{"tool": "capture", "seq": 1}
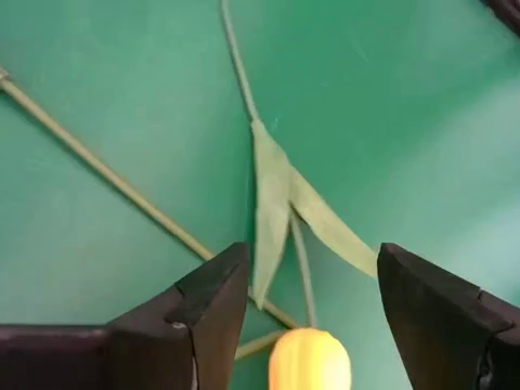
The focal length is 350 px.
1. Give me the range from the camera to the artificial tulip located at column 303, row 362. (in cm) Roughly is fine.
13 cm
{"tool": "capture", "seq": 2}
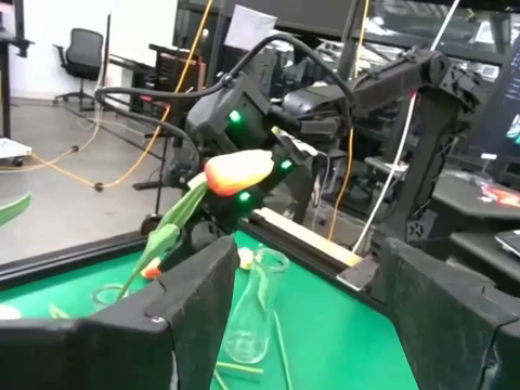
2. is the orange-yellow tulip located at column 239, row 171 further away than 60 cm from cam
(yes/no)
no
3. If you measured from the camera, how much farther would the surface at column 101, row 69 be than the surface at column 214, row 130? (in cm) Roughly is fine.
397 cm
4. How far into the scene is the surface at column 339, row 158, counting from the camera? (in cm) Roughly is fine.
254 cm
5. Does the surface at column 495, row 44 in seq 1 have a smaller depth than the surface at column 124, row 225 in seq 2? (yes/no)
yes
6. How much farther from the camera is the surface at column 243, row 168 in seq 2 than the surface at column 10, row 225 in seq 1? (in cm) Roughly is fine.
20 cm
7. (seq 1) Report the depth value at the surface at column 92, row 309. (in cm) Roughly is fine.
13 cm
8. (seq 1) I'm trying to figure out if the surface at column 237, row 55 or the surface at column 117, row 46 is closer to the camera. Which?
the surface at column 117, row 46
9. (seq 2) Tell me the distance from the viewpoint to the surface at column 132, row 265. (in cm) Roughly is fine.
60 cm
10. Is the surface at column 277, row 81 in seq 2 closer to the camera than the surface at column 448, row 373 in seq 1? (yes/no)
no
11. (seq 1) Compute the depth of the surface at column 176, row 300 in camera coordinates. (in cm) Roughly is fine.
7 cm
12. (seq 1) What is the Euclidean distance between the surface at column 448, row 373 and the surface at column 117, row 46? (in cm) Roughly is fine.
19 cm
